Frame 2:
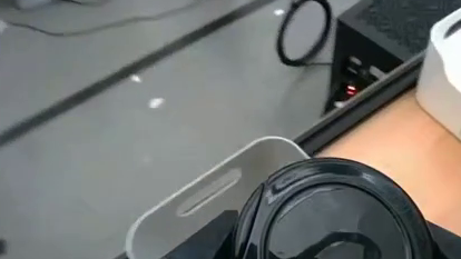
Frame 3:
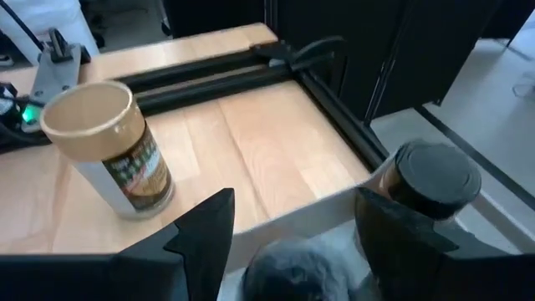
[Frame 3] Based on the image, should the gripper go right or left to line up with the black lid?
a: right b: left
a
